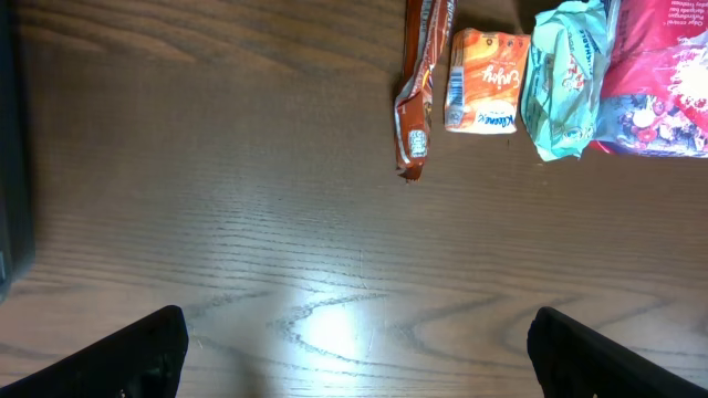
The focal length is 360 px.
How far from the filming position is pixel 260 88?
27.2 cm

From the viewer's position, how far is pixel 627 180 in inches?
13.10

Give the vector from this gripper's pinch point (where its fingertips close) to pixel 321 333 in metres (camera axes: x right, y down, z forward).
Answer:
(-0.032, 0.087, 0.230)

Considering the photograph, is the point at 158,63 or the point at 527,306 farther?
the point at 527,306

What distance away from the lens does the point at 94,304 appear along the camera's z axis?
0.291 meters

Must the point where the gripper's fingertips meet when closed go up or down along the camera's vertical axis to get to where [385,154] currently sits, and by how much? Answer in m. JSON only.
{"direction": "up", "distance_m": 0.071}

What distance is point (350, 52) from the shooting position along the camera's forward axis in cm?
27.4

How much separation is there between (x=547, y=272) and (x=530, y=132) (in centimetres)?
14.4

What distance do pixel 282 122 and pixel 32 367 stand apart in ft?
0.959

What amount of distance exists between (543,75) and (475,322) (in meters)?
0.227

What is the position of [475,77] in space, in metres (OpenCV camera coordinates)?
(0.085, -0.089, 0.260)

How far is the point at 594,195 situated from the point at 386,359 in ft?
0.816

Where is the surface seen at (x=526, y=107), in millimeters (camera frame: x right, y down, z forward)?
(133, -73, 282)

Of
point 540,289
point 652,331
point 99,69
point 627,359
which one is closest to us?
point 627,359

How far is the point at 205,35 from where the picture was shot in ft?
0.848

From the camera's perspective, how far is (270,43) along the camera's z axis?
26.5 centimetres

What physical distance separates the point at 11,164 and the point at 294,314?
234 mm

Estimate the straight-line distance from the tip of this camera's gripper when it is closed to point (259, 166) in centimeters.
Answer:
21.3

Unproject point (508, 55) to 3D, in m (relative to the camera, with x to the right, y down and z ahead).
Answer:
(0.109, -0.104, 0.259)

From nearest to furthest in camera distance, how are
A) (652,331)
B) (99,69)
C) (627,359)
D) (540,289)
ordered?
(627,359)
(99,69)
(540,289)
(652,331)

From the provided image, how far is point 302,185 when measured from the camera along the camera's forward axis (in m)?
0.293

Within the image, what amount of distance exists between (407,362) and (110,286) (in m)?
0.270

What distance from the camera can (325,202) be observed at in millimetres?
299

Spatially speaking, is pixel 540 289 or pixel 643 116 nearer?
pixel 643 116

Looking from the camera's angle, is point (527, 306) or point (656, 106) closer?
point (656, 106)

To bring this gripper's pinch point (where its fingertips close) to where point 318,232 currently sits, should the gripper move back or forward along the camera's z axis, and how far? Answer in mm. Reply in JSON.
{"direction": "forward", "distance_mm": 208}

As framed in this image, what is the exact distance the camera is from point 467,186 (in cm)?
31.2
